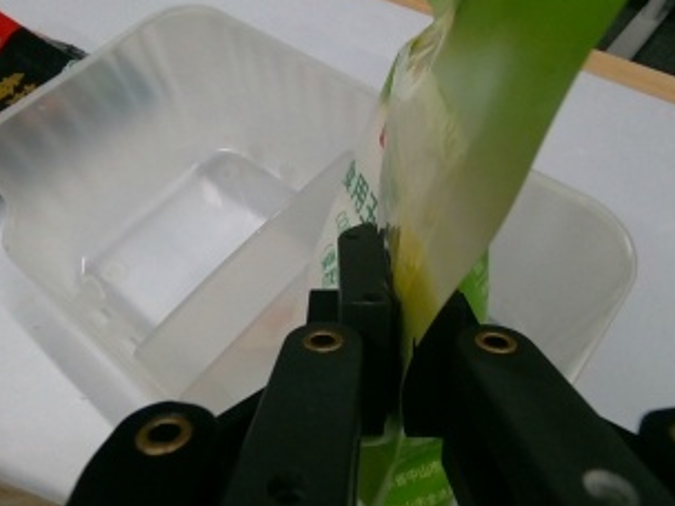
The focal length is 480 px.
What depth would a depth sensor at the camera report for the surface at column 618, row 143 (inches)?
Answer:
11.5
Judging by depth only, is the surface at column 653, row 129 nearer to the viewer than the surface at column 329, row 152?
Answer:
Nope
Let me know the depth of the surface at column 165, row 278. Answer in inches.
Answer:
10.2
i need the depth for the surface at column 258, row 269
Answer in inches.
Answer:
7.5
which is nearer, the surface at column 573, row 216 or the surface at column 18, row 274
Answer:
surface at column 573, row 216
Distance, the surface at column 18, row 274 to the surface at column 258, row 269 (inches)?
Answer:
6.5
